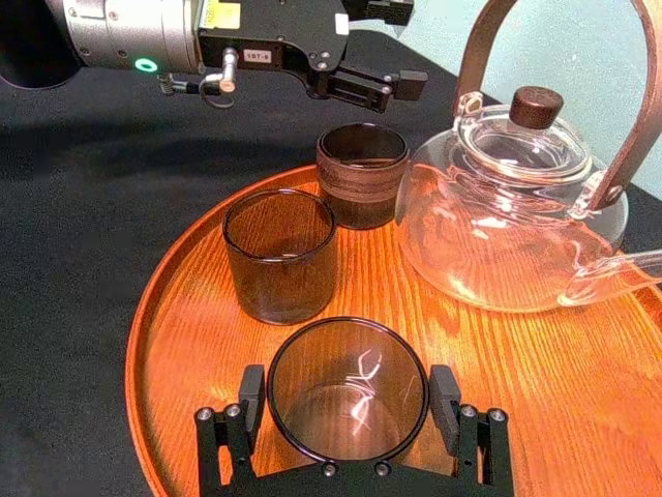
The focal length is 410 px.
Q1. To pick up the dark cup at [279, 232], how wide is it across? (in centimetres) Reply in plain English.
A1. The span of the dark cup at [279, 232] from edge to edge is 6.1 centimetres.

